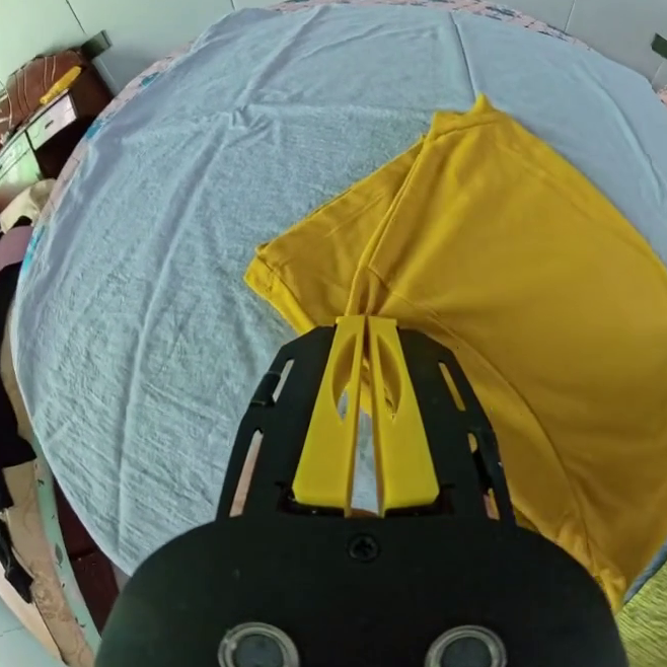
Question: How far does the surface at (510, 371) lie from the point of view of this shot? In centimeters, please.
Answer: about 16 centimeters

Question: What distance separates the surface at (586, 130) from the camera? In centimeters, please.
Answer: about 22 centimeters

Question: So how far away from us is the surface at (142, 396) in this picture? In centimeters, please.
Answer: about 21 centimeters

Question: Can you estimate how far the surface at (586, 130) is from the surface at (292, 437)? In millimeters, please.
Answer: about 474 millimeters

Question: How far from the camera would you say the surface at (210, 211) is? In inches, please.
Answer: about 10 inches

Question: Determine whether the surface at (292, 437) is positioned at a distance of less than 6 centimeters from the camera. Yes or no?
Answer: no

